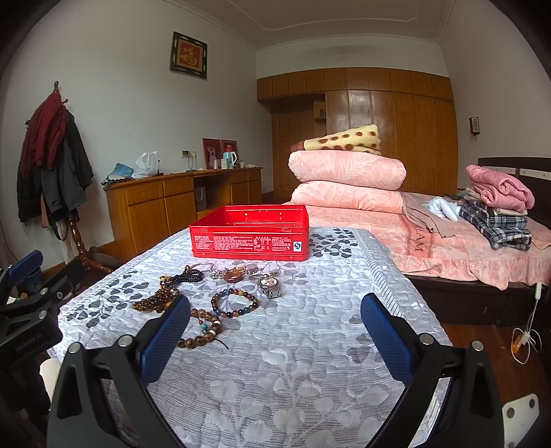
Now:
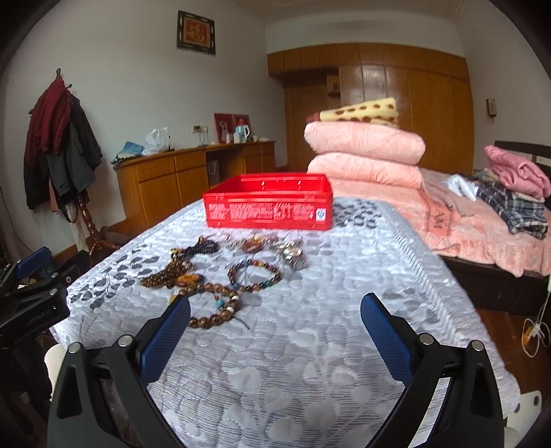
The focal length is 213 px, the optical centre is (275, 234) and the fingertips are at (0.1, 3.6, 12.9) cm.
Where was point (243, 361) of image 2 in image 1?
[223, 375]
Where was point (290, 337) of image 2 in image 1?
[263, 357]
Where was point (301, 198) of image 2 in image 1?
[280, 230]
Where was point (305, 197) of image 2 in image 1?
[283, 229]
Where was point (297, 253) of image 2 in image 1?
[273, 283]
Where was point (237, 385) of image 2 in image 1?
[217, 394]
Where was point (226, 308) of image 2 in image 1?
[209, 331]
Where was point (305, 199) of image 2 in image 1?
[283, 231]
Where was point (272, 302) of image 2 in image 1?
[250, 327]
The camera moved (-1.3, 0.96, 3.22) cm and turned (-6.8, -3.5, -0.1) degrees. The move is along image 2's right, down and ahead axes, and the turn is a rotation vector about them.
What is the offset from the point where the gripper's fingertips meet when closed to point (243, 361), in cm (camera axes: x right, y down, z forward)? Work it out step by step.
Match in image 1: (223, 375)
Lens distortion: too large to triangulate
Depth ≈ 14.6 cm
Right of the camera ≈ -2.5 cm
Down from the camera ≈ 10.1 cm
From the fingertips = (right, down, depth) − fingertips = (-2.5, 10.1, 14.6) − (0.1, 3.6, 12.9) = (-2.6, 6.5, 1.7) cm
Between the fingers? no
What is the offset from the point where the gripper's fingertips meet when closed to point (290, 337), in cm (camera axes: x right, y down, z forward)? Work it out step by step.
Match in image 1: (263, 357)
Lens distortion: too large to triangulate
Depth ≈ 17.0 cm
Right of the camera ≈ 1.3 cm
Down from the camera ≈ 9.0 cm
From the fingertips = (right, down, depth) − fingertips = (1.3, 9.0, 17.0) − (0.1, 3.6, 12.9) = (1.2, 5.4, 4.1) cm
Between the fingers? no
